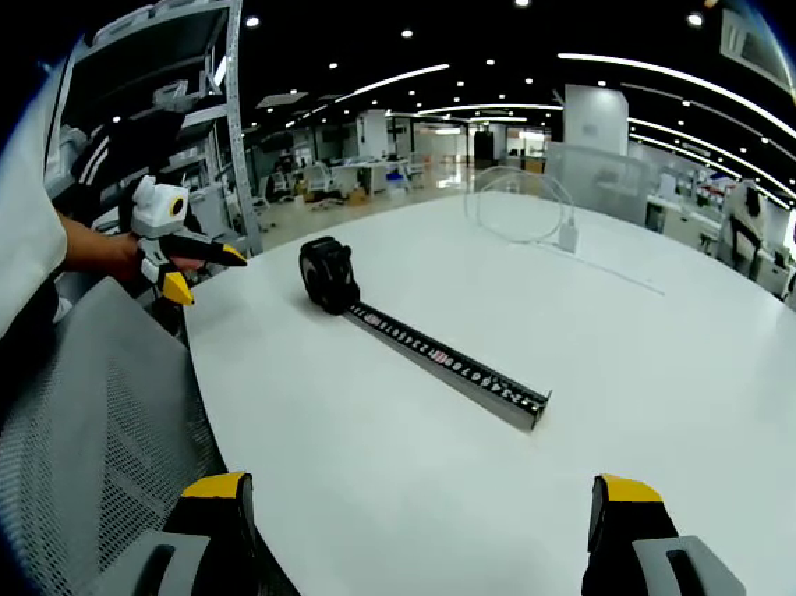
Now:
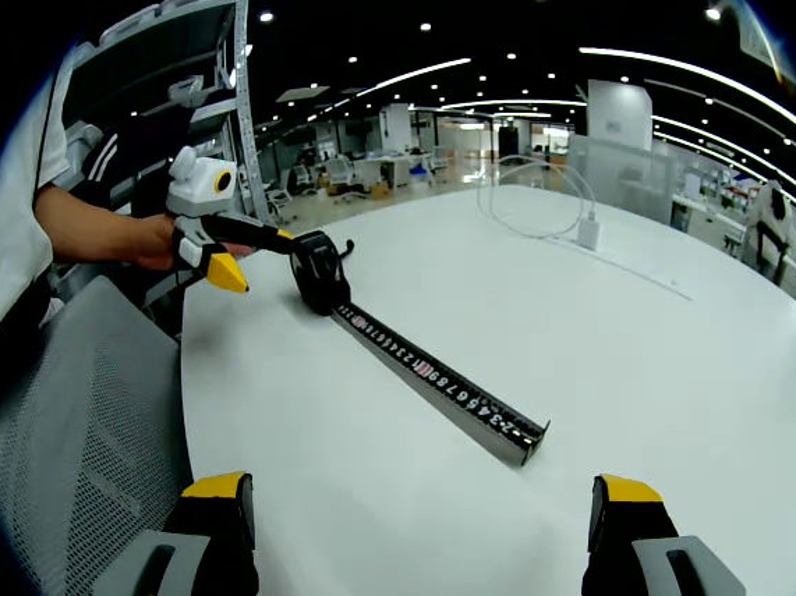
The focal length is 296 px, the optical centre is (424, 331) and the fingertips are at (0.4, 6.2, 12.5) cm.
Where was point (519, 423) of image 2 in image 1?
[526, 394]
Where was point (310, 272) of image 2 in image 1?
[323, 275]
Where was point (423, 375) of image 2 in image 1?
[439, 361]
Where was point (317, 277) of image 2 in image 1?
[330, 280]
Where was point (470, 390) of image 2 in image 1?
[482, 371]
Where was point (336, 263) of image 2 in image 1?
[348, 267]
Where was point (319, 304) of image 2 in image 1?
[332, 304]
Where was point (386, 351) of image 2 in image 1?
[403, 343]
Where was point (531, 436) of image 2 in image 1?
[538, 403]
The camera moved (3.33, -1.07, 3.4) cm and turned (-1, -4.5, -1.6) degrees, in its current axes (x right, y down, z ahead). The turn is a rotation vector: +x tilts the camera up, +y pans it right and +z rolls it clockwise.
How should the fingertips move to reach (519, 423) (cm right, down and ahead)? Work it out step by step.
Same point in image 1: (526, 394)
Lens distortion: small
Corrected for the turn = (526, 394) rotated by (1, 4.5, 1.6) degrees = (551, 394)
Shift in x = 551 - 519 = 32 px
Pixels from centre = 551 - 424 = 127 px
Depth = (focal length · move right - pixels from centre · move ahead) / shift = (296 · 3.33 - 127 · 3.4) / 32 = (985.68 - 431.8) / 32 = 553.88 / 32 = 17.3 cm
Right of the camera ≈ 6.0 cm
Down from the camera ≈ 5.8 cm
Offset = (right, down, depth) - fingertips = (6.0, 5.8, 17.3) - (0.4, 6.2, 12.5) = (5.6, -0.4, 4.8) cm
Between the fingers? no
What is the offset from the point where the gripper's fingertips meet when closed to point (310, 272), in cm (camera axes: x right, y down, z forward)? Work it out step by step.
Same point in image 1: (323, 275)
Lens distortion: small
Corrected for the turn = (323, 275) rotated by (1, 4.5, 1.6) degrees = (350, 269)
Shift in x = 350 - 310 = 40 px
Pixels from centre = 350 - 424 = -74 px
Depth = (focal length · move right - pixels from centre · move ahead) / shift = (296 · 3.33 - (-74) · 3.4) / 40 = (985.68 - (-251.6)) / 40 = 1237.28 / 40 = 30.9 cm
Right of the camera ≈ -12.8 cm
Down from the camera ≈ -6.7 cm
Offset = (right, down, depth) - fingertips = (-12.8, -6.7, 30.9) - (0.4, 6.2, 12.5) = (-13.2, -12.9, 18.4) cm
Between the fingers? no
